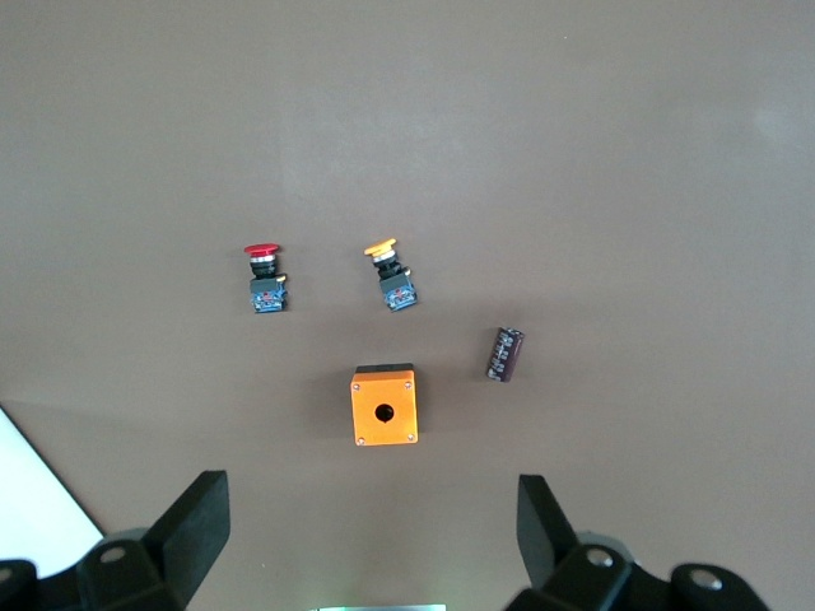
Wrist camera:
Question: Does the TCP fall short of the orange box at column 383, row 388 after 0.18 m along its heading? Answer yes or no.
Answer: Yes

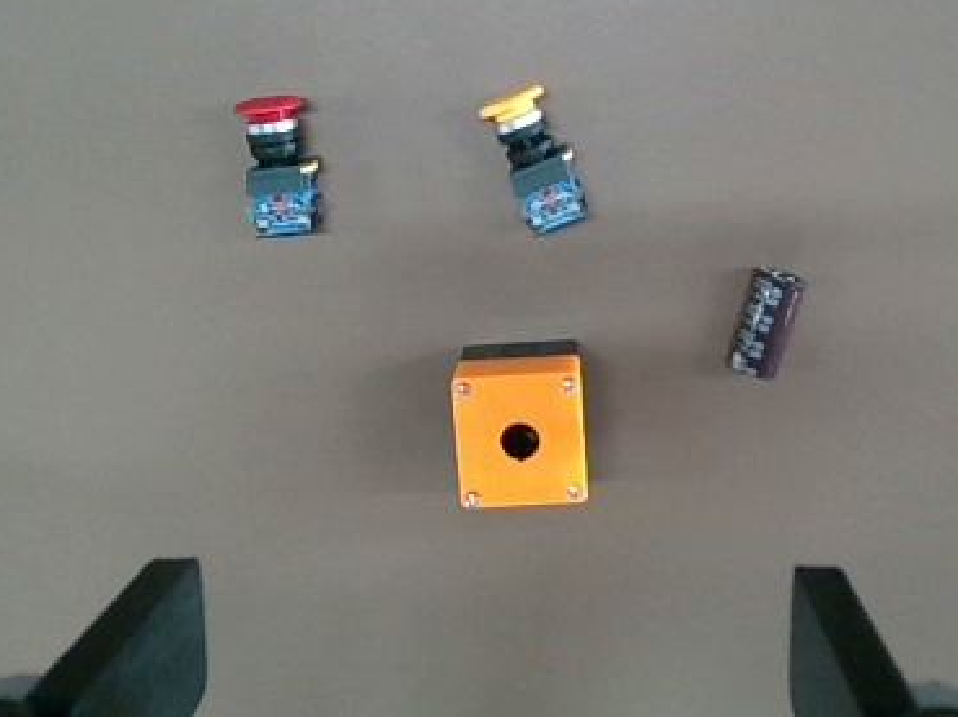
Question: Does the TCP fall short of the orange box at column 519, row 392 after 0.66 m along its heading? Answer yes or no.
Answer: No

